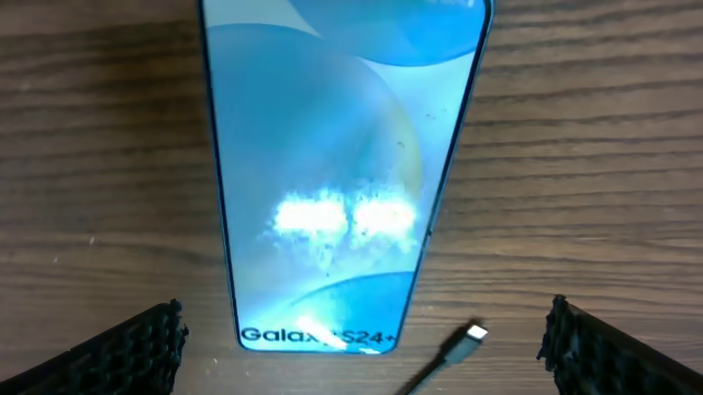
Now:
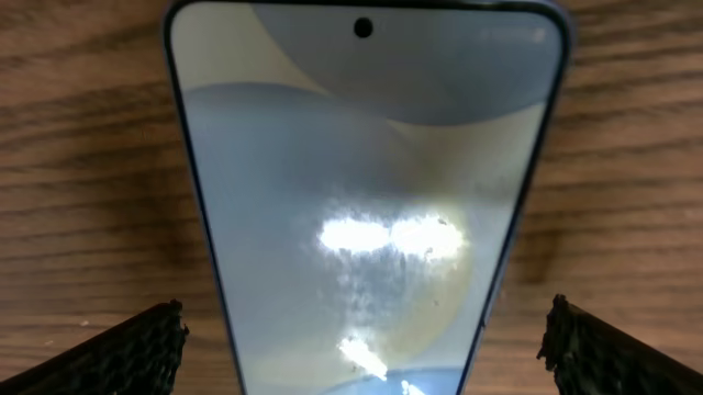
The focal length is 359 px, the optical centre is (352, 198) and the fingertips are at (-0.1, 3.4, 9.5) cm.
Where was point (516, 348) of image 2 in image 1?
[455, 260]
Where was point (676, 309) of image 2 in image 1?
[568, 225]
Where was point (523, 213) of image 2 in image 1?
[458, 142]
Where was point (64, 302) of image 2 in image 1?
[76, 220]
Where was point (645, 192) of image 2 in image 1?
[545, 130]
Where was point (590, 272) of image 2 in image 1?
[507, 194]
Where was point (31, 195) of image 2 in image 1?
[56, 117]
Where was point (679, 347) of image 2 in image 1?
[570, 257]
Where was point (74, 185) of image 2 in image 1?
[97, 109]
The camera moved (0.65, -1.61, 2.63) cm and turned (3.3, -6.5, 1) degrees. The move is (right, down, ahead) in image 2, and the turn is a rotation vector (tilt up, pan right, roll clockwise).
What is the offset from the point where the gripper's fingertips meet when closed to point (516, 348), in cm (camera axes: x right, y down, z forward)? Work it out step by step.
In image 1: (455, 260)
Lens distortion: small
With the camera's turn undone = (455, 260) rotated by (-3.3, 6.5, -1) degrees = (504, 282)
Disparity in y = 282 - 348 = -66 px
Pixels from centre = 282 - 198 = 84 px
Depth = (focal length * move down - pixels from centre * move ahead) / disparity = (359 * (-1.61) - 84 * 2.63) / (-66) = (-577.99 - 220.92) / (-66) = -798.91 / (-66) = 12.1 cm
Right of the camera = (x - centre x) * depth / focal length = (516 - 352) * 12.1 / 359 = 5.5 cm
Down from the camera = (y - centre y) * depth / focal length = (348 - 198) * 12.1 / 359 = 5.1 cm
Offset = (right, down, depth) - fingertips = (5.5, 5.1, 12.1) - (-0.1, 3.4, 9.5) = (5.6, 1.7, 2.6) cm
Would closing now pinch that exact spot? no
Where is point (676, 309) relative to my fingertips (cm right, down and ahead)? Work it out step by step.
In image 1: (568, 225)
Lens distortion: small
With the camera's turn undone = (568, 225) rotated by (-3.3, 6.5, -1) degrees = (630, 244)
Disparity in y = 244 - 309 = -65 px
Pixels from centre = 244 - 198 = 46 px
Depth = (focal length * move down - pixels from centre * move ahead) / disparity = (359 * (-1.61) - 46 * 2.63) / (-65) = (-577.99 - 120.98) / (-65) = -698.97 / (-65) = 10.8 cm
Right of the camera ≈ 9.9 cm
Down from the camera ≈ 3.4 cm
Offset = (right, down, depth) - fingertips = (9.9, 3.4, 10.8) - (-0.1, 3.4, 9.5) = (10.0, 0.0, 1.3) cm
Would closing now pinch that exact spot? no
